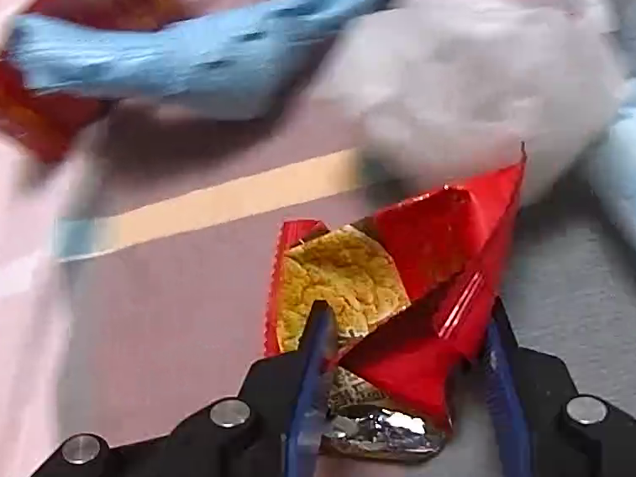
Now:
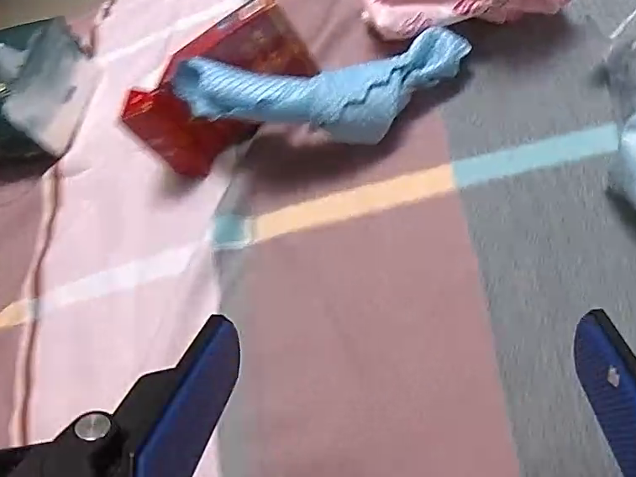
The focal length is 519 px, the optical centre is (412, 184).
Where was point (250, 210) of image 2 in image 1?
[100, 211]
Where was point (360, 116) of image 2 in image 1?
[225, 82]
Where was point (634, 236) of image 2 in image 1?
[621, 273]
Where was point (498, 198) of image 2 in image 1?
hidden
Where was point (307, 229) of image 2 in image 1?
[164, 240]
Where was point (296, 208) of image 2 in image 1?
[154, 209]
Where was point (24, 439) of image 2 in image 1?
out of view
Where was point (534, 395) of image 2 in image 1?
out of view
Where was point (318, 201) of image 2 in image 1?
[179, 200]
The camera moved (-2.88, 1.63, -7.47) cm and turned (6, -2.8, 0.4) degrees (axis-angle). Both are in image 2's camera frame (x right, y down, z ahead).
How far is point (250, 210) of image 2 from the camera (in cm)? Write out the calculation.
Same point in image 1: (100, 211)
Lens distortion: too large to triangulate
Estimated depth ≈ 25.4 cm
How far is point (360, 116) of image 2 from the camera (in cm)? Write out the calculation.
Same point in image 1: (225, 82)
Lens distortion: too large to triangulate
Estimated depth ≈ 23.7 cm
